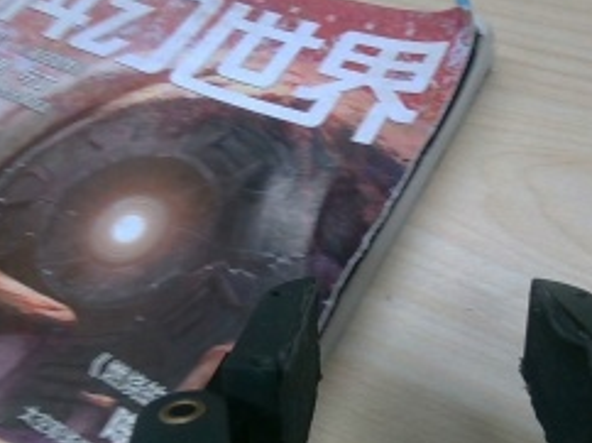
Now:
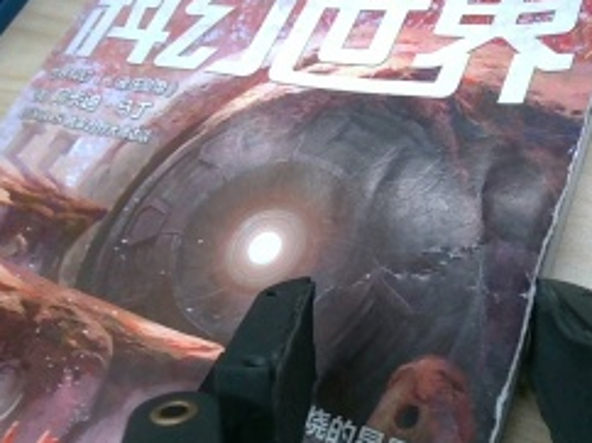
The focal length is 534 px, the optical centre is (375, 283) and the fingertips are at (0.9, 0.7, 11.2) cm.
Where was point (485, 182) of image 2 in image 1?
[323, 204]
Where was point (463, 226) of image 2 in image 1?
[296, 238]
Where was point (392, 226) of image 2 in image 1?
[239, 228]
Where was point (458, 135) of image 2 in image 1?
[313, 161]
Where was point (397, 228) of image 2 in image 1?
[243, 231]
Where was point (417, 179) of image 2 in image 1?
[270, 193]
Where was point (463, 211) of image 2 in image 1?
[300, 226]
